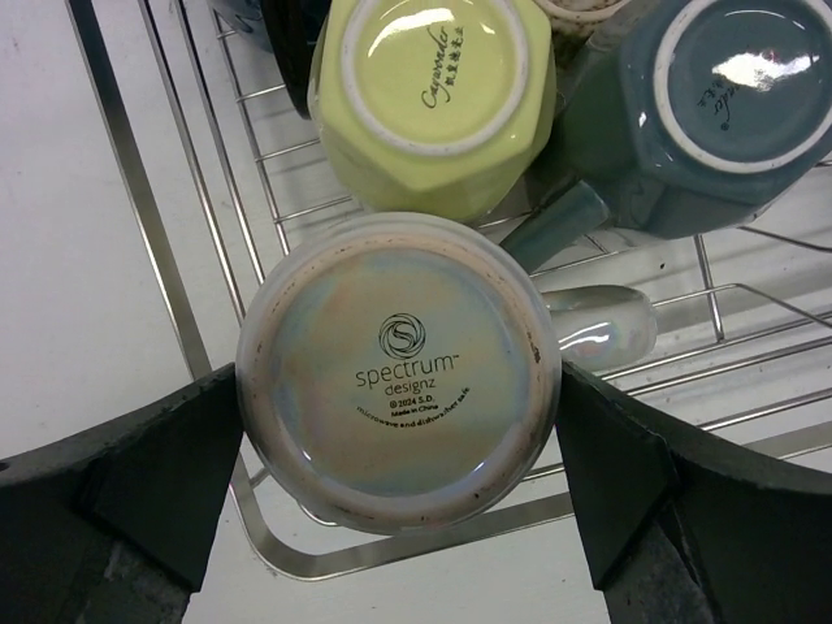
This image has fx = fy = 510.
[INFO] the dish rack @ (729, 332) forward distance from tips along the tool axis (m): 0.094
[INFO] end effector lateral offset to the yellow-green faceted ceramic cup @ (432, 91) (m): 0.011 right
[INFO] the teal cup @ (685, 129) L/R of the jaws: right
